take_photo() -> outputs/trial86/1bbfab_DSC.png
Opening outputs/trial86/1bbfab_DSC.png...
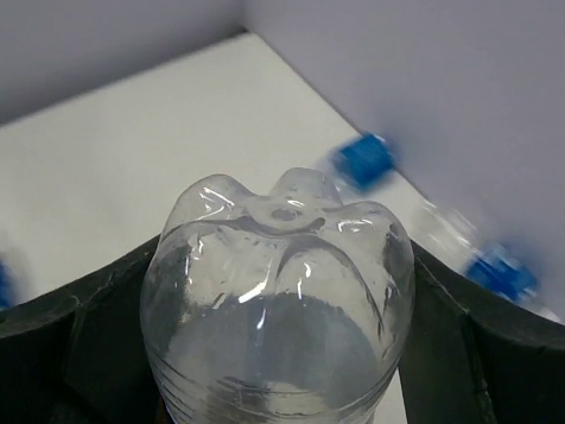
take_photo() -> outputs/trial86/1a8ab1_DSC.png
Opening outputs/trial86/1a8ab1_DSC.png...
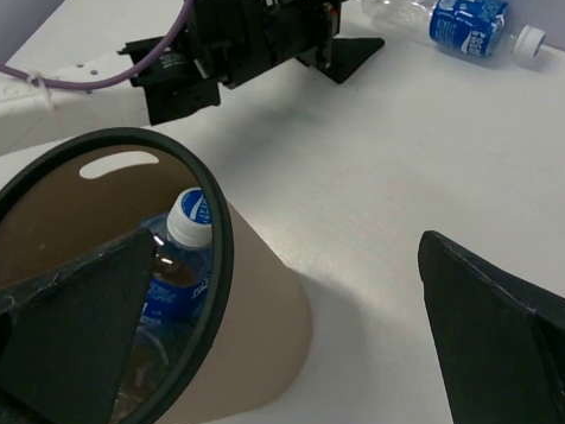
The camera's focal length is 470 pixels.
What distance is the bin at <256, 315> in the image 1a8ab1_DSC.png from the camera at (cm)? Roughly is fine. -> 31cm
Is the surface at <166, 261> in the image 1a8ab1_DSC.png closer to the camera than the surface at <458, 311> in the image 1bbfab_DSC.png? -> no
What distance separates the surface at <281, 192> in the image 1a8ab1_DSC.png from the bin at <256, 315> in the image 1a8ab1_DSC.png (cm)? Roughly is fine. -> 24cm
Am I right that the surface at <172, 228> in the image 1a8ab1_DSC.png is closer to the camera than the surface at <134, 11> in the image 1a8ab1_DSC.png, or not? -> yes
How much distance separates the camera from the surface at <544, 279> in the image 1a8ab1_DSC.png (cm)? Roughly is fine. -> 42cm
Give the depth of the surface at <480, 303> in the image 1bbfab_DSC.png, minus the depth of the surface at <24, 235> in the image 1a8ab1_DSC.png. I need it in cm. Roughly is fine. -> -25cm
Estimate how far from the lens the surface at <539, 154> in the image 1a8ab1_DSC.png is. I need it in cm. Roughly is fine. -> 46cm
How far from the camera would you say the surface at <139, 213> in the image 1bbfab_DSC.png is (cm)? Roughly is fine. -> 68cm
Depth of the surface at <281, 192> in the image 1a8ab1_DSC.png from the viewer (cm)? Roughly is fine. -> 54cm
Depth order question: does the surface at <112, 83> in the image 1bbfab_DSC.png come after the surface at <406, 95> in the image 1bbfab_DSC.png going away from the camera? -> yes
